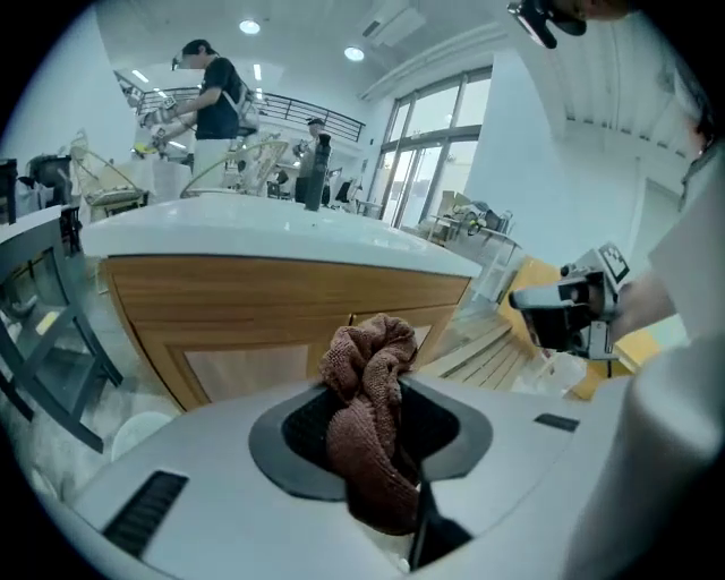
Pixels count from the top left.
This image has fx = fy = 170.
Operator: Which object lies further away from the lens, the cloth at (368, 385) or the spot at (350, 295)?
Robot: The spot at (350, 295) sits farther back.
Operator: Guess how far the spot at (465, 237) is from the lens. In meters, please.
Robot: The spot at (465, 237) sits about 2.104 m away.
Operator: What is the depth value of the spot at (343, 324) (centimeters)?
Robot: 22.7 cm.
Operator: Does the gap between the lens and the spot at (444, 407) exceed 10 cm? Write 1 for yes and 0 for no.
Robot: 0
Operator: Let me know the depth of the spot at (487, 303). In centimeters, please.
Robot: It's 193.4 cm away.
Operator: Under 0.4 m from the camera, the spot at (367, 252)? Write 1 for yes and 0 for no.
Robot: 1
